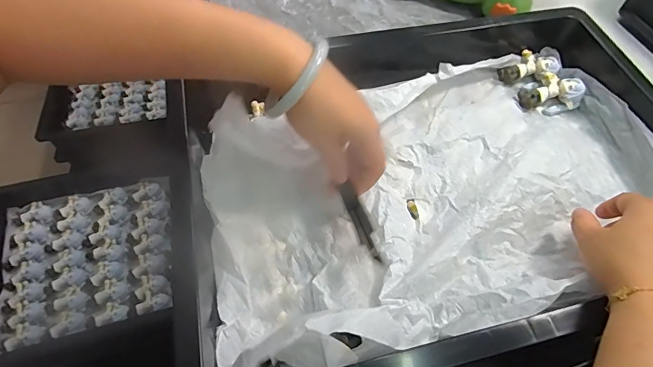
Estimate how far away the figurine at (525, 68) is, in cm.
44.0
